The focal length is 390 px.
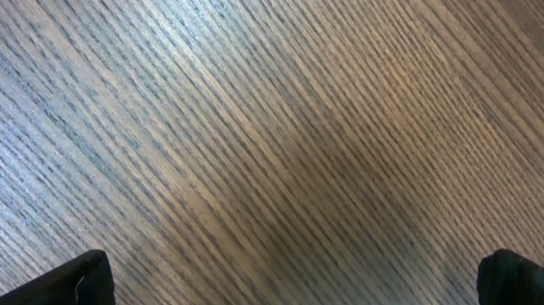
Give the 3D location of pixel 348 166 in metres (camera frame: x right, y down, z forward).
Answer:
(0.025, 0.004, 0.122)

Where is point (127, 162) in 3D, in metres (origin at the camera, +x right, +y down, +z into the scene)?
(-0.043, 0.003, 0.120)

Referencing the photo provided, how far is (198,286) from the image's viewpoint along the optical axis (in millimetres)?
125

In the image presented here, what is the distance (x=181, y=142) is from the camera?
0.394 ft

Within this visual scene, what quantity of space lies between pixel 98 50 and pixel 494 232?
13.9cm

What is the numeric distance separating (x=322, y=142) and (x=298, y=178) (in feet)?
0.04

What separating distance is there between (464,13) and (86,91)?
11.9 cm

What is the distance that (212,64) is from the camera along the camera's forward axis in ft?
0.39

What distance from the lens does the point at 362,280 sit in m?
0.13

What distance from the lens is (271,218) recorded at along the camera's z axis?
0.12 metres

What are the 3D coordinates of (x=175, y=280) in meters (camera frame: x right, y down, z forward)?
(-0.029, 0.040, 0.124)

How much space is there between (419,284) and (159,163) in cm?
9.2

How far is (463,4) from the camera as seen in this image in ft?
0.39

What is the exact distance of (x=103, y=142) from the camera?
119mm

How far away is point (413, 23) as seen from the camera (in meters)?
0.12

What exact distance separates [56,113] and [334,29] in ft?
0.28

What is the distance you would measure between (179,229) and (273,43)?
0.06 meters

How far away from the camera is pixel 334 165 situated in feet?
0.40
